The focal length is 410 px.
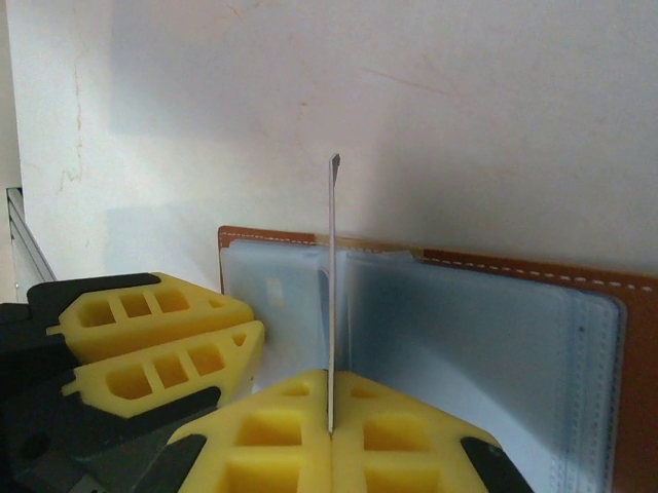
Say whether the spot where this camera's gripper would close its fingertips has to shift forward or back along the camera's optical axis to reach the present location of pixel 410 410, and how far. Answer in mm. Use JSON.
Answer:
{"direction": "back", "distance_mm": 22}

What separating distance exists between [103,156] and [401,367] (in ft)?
0.82

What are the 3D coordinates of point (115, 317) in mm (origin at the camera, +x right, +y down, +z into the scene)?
(-66, 22, 126)

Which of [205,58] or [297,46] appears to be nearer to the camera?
[297,46]

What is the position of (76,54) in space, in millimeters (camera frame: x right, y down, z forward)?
(-174, -133, 278)

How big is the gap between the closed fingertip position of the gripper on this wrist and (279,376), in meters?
0.07

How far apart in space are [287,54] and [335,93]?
27 mm

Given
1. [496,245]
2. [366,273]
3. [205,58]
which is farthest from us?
[205,58]

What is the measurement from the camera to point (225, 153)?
6.70 inches

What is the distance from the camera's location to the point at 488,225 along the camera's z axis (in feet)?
0.32

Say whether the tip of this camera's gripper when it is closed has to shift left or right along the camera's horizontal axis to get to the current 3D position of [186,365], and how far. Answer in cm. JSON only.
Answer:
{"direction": "left", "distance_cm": 4.4}

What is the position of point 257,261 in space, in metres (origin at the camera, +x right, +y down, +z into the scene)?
(-0.027, 0.006, 0.156)

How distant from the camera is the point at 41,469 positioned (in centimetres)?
9.0

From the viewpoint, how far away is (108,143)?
0.859 feet

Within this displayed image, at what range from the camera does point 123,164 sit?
0.818 feet

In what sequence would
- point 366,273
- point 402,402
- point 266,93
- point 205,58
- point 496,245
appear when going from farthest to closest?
point 205,58
point 266,93
point 366,273
point 496,245
point 402,402

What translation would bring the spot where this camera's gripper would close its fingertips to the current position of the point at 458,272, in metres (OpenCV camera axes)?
(0.032, -0.027, 0.010)

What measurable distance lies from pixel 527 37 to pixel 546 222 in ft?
0.13

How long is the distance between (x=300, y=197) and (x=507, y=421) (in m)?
0.09

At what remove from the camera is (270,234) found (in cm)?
15.7

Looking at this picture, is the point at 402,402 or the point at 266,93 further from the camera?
the point at 266,93

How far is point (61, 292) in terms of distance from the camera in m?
0.12

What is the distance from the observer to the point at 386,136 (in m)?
0.11

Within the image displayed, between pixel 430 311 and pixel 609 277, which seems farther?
pixel 430 311

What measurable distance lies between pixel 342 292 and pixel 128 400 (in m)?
0.07

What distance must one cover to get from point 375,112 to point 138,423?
10.5 cm

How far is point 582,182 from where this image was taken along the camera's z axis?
8.3 cm
